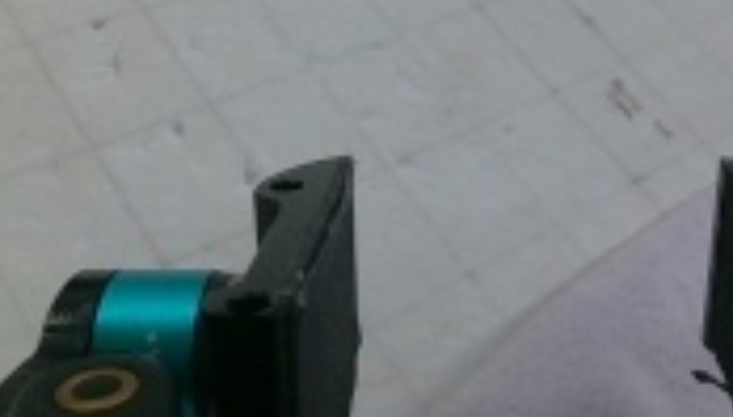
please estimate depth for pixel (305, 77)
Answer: 157mm
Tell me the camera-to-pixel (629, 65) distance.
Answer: 175mm
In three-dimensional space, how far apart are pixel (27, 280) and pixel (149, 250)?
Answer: 16mm
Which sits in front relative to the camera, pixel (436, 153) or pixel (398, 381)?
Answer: pixel (398, 381)
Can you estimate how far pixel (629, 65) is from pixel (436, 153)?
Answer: 50mm
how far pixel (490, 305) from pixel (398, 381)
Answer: 20mm
